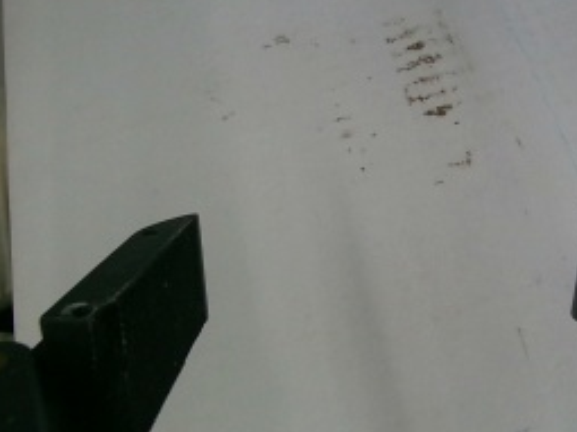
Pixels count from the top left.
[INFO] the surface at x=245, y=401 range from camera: 227mm
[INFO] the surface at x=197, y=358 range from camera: 236mm
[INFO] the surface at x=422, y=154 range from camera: 258mm
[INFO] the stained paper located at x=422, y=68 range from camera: 275mm
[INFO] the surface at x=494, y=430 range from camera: 209mm
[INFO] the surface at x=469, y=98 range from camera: 266mm
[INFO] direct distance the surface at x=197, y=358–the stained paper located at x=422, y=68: 196mm
